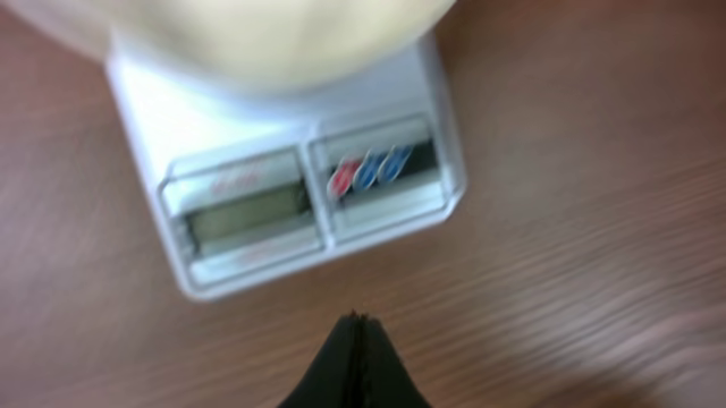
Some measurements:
range to the point at (141, 81): 169 millimeters
the point at (109, 65) depth estimate: 169 millimeters
lens-to-point at (32, 156) distance: 177 millimeters
